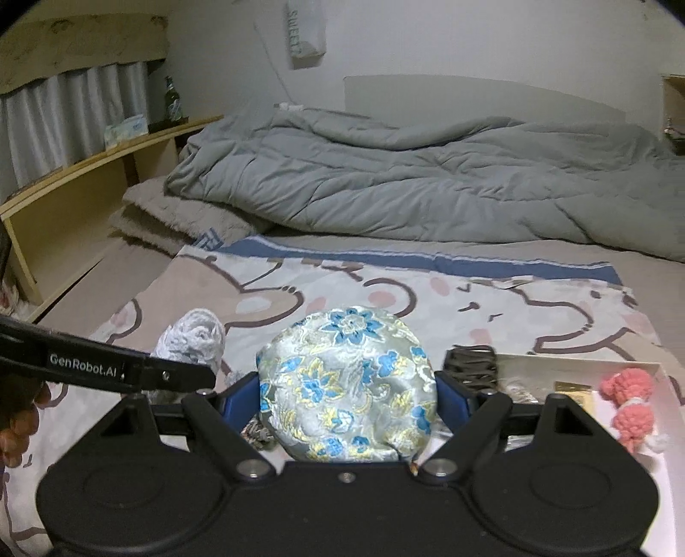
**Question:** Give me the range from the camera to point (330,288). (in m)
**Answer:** 0.543 metres

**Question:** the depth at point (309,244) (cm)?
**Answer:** 74.2 centimetres

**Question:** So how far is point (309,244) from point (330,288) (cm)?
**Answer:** 23.5 centimetres

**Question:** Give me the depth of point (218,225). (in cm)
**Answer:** 73.6 centimetres

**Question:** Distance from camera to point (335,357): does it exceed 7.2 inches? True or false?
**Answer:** False

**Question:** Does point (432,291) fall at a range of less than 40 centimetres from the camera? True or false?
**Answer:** False

